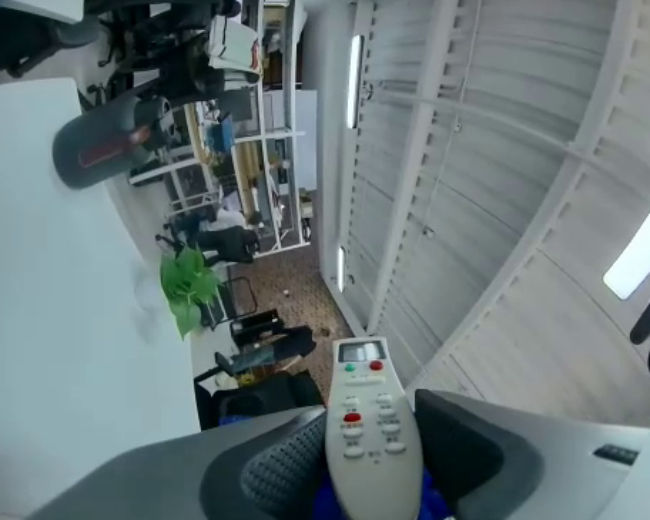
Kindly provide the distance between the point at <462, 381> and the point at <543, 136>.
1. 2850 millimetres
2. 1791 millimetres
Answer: 1. 2850 millimetres
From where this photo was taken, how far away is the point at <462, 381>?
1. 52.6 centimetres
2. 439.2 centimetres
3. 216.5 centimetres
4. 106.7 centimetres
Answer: 3. 216.5 centimetres
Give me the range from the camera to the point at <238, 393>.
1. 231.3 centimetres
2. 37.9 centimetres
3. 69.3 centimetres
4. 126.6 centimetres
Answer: 4. 126.6 centimetres
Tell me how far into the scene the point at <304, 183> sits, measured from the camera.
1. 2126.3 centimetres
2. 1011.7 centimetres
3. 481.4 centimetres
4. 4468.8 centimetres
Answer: 3. 481.4 centimetres
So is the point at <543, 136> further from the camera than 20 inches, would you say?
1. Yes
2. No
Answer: 1. Yes
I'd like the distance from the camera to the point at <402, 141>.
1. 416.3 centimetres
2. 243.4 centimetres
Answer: 2. 243.4 centimetres
